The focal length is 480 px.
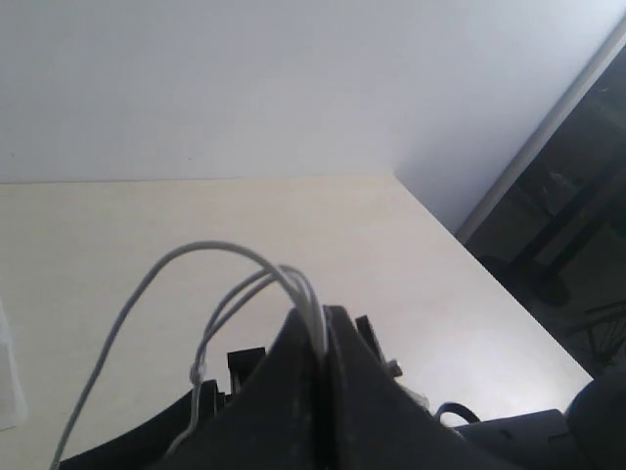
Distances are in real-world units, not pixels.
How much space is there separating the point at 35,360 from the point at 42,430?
2.90 inches

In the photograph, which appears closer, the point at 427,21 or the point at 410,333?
the point at 410,333

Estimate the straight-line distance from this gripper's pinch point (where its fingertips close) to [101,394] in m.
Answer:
0.45

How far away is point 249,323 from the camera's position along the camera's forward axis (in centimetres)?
62.6

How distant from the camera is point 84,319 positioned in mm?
539

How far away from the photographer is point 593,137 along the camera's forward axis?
261.5 cm

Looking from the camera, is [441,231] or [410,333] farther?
[441,231]

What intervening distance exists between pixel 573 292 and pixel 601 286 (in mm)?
267

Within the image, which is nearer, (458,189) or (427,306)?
(427,306)

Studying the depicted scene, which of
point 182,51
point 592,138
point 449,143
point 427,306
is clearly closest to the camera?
point 182,51

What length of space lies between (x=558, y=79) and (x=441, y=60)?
1.459 ft

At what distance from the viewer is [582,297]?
228.4 centimetres

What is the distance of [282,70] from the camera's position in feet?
2.43

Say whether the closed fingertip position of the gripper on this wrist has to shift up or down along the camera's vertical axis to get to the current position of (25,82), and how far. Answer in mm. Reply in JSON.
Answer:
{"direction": "up", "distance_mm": 184}

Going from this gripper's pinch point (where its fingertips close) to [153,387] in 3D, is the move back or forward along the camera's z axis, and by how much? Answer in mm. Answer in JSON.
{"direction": "forward", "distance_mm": 392}

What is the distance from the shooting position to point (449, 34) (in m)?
0.87

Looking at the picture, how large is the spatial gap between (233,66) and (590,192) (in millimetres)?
1840

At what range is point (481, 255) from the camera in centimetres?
225.5

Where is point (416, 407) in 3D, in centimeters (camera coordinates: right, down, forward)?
(1.6, 3.0, 7.4)

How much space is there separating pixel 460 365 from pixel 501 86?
650 mm

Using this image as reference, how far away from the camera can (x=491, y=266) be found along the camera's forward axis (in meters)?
2.19

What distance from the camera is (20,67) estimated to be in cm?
55.4

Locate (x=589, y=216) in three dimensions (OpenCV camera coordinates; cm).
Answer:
(121.9, 1.7, 213.2)

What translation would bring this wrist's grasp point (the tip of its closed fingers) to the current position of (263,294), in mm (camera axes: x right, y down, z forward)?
(-69, 82, 554)

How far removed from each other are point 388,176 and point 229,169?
1.383ft

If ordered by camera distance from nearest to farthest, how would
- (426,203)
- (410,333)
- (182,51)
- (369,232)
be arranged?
(182,51)
(410,333)
(369,232)
(426,203)

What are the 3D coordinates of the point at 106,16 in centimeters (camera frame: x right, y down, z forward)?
(-23.7, -22.7, 56.1)
